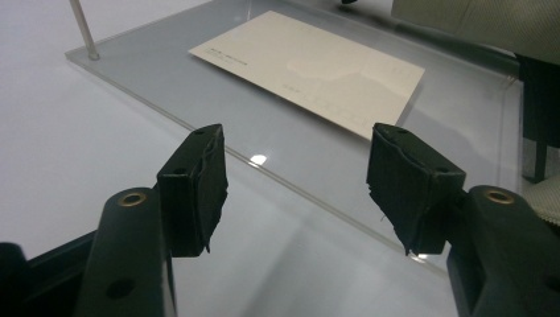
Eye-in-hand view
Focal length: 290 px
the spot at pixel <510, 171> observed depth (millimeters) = 220
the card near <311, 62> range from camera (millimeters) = 277
